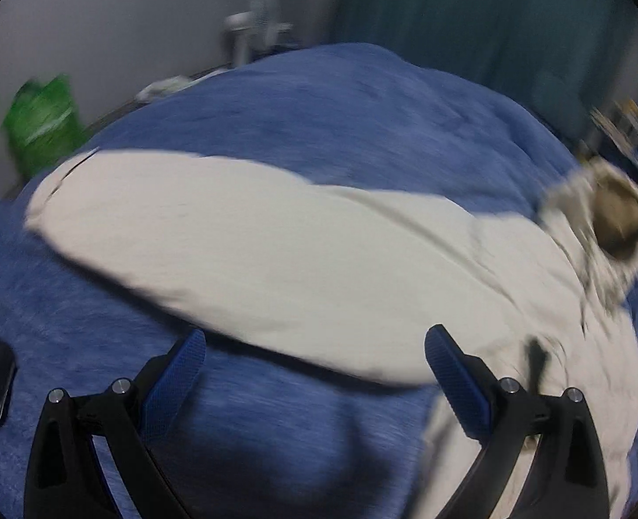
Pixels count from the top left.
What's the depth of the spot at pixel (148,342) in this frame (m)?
0.156 m.
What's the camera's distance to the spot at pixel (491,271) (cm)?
23.6 cm.
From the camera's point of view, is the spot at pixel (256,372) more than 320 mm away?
No.
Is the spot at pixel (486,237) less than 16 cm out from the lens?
No.
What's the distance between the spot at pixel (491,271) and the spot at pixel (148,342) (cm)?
30.7 cm.
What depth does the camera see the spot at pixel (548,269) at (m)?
0.267 m.
